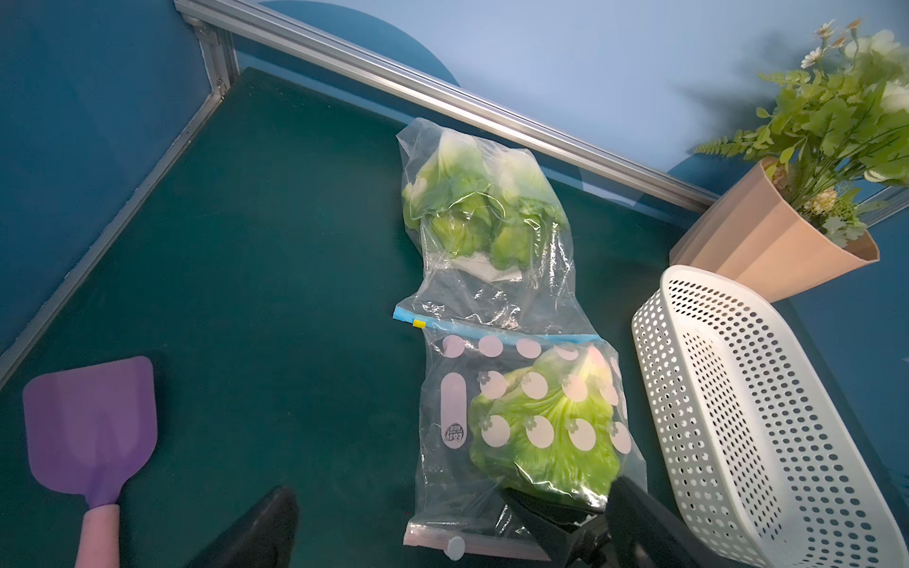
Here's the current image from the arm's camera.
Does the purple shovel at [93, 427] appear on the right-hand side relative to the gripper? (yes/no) no
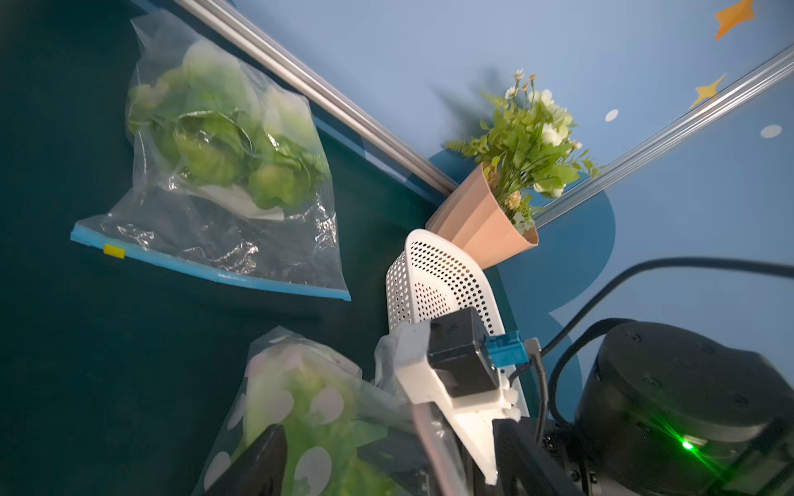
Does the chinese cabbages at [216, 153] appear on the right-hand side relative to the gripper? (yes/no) no
